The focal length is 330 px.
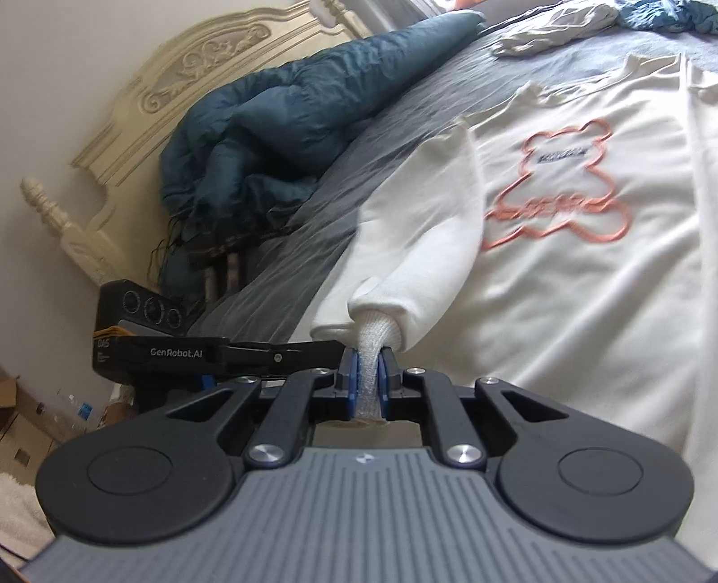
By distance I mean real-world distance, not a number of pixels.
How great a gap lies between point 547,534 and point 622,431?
0.123 ft

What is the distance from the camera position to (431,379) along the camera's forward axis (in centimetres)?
9.6

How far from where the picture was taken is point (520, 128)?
36.0cm

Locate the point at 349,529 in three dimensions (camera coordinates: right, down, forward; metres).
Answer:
(-0.002, 0.038, 0.040)

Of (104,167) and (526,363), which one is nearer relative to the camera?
(526,363)

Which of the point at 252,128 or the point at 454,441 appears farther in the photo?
the point at 252,128

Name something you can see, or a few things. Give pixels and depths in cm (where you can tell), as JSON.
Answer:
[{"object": "grey bedsheet", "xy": [359, 147]}, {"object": "teal quilt", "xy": [278, 134], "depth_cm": 80.8}, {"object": "cream cotton sweatshirt", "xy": [583, 278], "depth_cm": 17.9}]

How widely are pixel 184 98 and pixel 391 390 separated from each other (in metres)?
1.41

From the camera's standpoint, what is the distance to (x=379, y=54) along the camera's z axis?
0.93m

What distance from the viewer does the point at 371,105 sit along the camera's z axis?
930 millimetres

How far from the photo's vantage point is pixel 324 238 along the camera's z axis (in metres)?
0.54

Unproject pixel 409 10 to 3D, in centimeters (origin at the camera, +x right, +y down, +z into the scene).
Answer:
(27.1, -166.8, 158.0)

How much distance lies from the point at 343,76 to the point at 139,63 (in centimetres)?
88.0

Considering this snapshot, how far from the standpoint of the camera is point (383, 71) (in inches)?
35.92

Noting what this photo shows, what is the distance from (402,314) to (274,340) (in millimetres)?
296

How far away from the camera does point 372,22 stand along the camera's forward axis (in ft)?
5.58

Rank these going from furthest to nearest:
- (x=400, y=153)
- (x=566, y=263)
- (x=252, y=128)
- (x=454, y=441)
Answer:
1. (x=252, y=128)
2. (x=400, y=153)
3. (x=566, y=263)
4. (x=454, y=441)

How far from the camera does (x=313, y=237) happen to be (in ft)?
1.88
